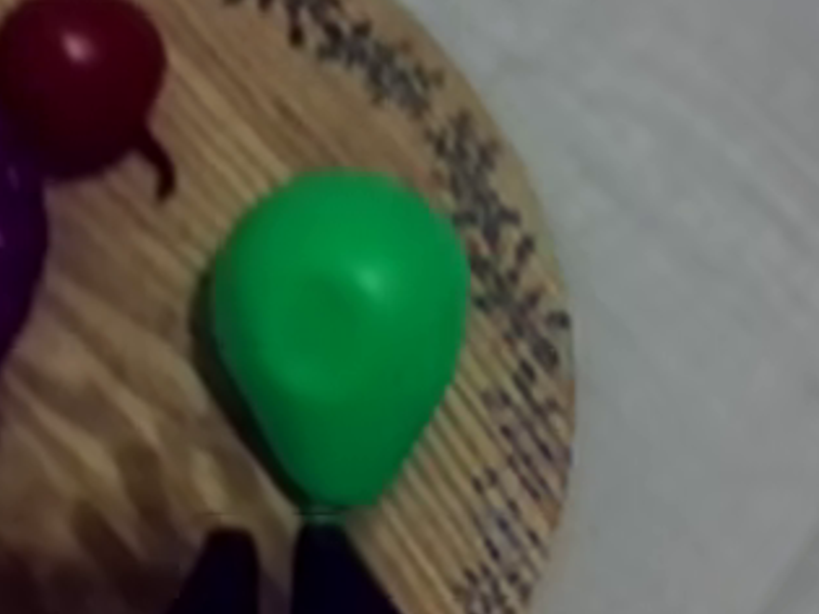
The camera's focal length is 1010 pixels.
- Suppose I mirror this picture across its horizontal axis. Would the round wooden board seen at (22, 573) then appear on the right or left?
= left
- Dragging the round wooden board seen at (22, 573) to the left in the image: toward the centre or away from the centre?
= away from the centre
